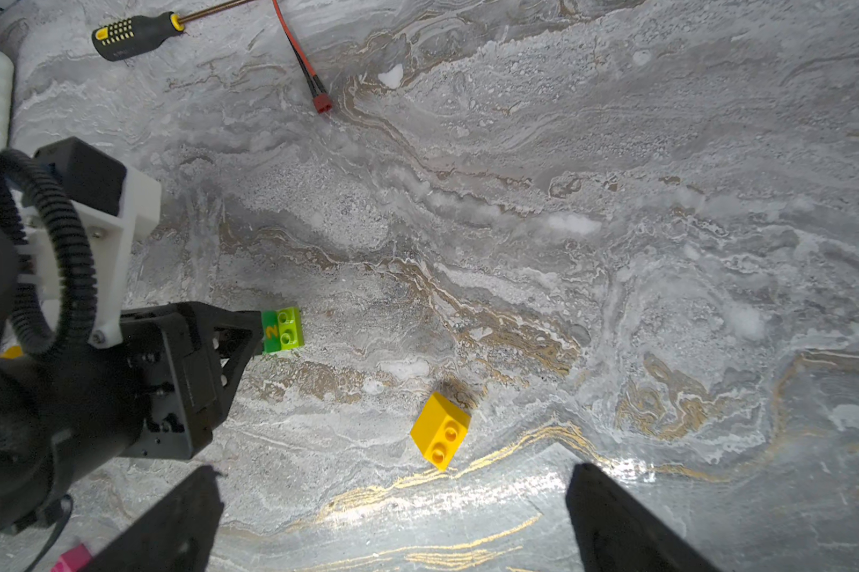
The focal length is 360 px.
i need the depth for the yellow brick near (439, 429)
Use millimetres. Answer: 239 millimetres
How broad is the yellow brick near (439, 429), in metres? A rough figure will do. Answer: 0.04 metres
